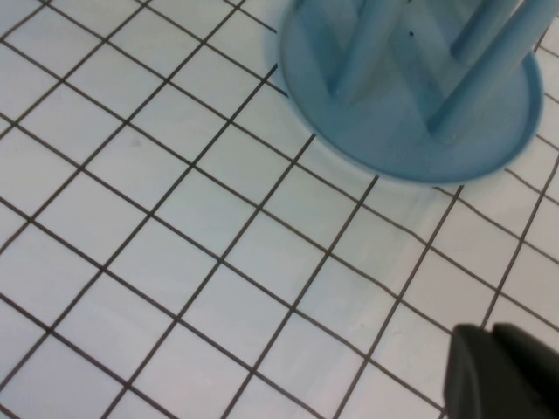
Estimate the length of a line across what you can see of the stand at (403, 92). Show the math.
Actual span ≈ 18.3 cm
Edges: (287, 92), (543, 92)
Apparent span = 543 − 287 = 256 px
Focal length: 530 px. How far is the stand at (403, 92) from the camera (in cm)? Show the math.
Distance = focal length × actual span ÷ apparent span = 530 × 18.3 ÷ 256 = 37.9 cm
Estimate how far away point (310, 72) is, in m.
0.358
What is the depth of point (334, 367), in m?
0.286
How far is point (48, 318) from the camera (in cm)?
27.4
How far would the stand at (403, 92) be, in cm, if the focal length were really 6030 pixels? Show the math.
Distance = focal length × actual span ÷ apparent span = 6030 × 18.3 ÷ 256 = 431.1 cm
